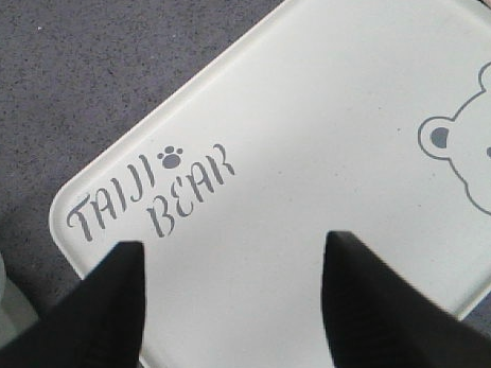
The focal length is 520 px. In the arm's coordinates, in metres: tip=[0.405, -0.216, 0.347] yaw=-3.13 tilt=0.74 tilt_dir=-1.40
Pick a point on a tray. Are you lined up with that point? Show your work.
Tray: at (383, 110)
Going straight down, the gripper lands at: (273, 310)
Offset right in the picture ≈ 0.089 m
Offset up in the picture ≈ 0.149 m
Picture right, in the arm's axes = (cos(yaw), sin(yaw)) = (cos(-3.13), sin(-3.13)) = (-1.000, -0.012)
Picture up, in the arm's axes = (-sin(yaw), cos(yaw)) = (0.012, -1.000)
Move = offset right × picture right + offset up × picture up = 0.089 × (-1.000, -0.012) + 0.149 × (0.012, -1.000) = (-0.087, -0.150) m
New position = tip + move = (0.405, -0.216) + (-0.087, -0.150) = (0.318, -0.366) m
Distance to move = √((-0.087)² + (-0.150)²) = 0.173 m
Lined up (within 0.02 m)? 0.173 ≥ 0.02, so no
